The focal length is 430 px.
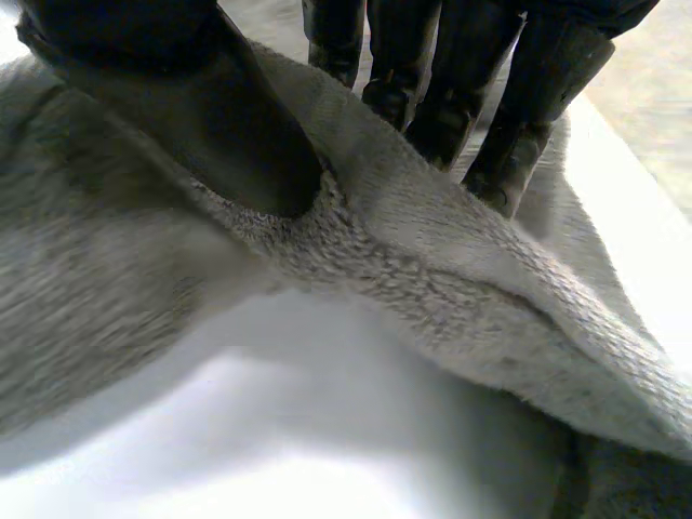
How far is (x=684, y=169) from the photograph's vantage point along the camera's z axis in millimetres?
627

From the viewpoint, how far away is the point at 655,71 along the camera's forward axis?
2.235 feet

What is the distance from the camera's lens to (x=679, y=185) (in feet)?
2.06

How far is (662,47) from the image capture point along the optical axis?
26.73 inches

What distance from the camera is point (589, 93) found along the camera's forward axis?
0.77m
